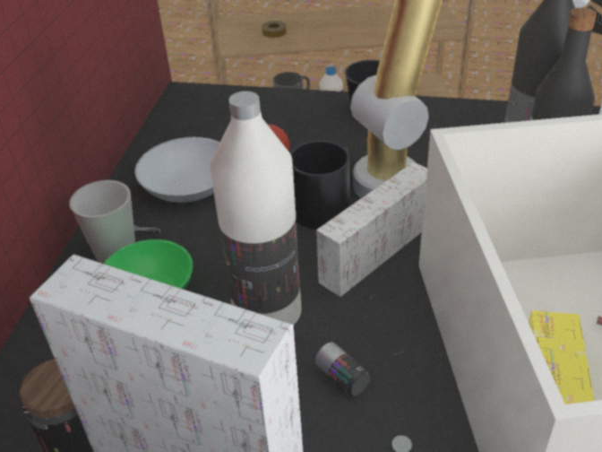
Is the coin @ (401, 444) less than 56 centimeters from the camera? no
What's the range from the camera to the bottle @ (257, 214) in cm? about 76.9 centimeters
Can you tell how far the battery @ (343, 369) is from the camera in cm? about 81.1 centimeters
